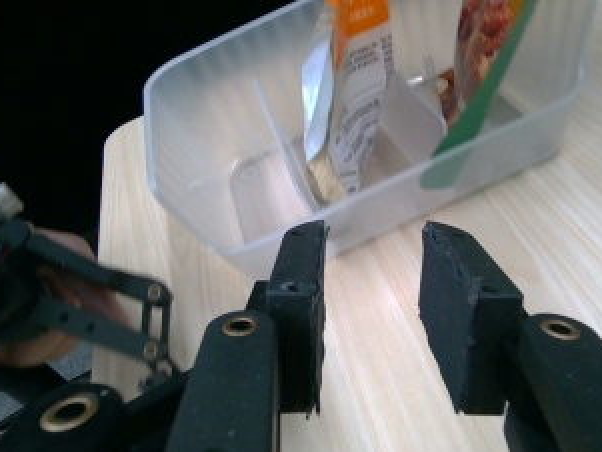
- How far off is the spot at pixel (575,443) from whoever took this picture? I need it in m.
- 0.048 m
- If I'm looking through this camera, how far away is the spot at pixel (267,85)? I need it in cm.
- 31.3 cm
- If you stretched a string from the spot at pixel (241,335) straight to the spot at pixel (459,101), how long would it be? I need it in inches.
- 10.2 in
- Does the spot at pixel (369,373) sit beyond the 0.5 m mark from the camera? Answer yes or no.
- No
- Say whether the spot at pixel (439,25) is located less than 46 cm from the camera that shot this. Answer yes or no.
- Yes
